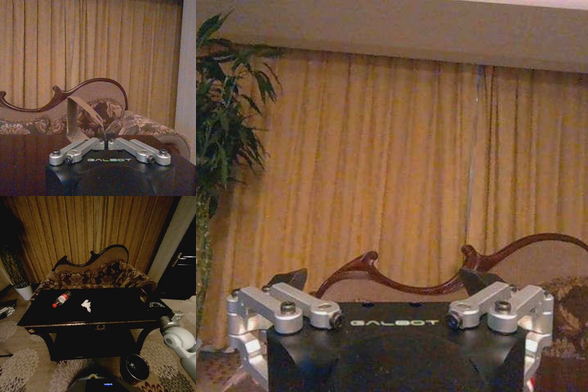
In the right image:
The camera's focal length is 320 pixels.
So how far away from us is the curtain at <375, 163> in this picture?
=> ~241 centimetres.
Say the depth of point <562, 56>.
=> ~228 centimetres.
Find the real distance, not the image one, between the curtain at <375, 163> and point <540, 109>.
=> ~136 centimetres.
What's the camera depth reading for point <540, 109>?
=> ~258 centimetres.
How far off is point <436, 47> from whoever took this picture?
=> ~225 centimetres.
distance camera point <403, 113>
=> ~246 centimetres.
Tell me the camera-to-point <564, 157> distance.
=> ~256 centimetres.
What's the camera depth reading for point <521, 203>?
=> ~250 centimetres.
